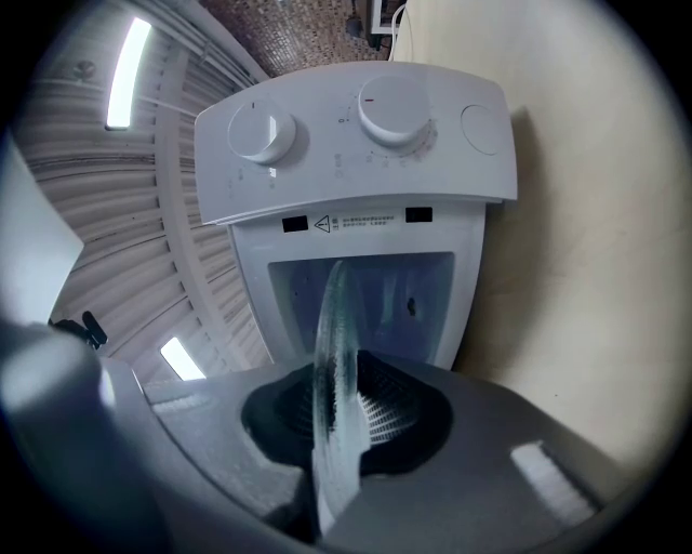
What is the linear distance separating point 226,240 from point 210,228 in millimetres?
329

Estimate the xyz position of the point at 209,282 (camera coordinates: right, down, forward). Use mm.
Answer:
(-1597, 121, 1491)

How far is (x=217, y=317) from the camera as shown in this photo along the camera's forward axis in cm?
161.4

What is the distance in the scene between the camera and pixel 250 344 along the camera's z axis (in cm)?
236.8

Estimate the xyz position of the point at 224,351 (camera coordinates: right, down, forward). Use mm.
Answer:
(-1783, 1109, 1818)

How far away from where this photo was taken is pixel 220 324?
1.65 meters

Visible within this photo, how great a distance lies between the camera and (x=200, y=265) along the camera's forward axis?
1.37 m

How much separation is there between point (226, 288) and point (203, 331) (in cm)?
68.8

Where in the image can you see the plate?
[333, 335]

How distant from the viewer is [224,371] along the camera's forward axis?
1.73 metres

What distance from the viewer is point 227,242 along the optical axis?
6.776ft

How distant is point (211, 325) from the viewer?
1638 millimetres

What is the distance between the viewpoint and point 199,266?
1.35 m
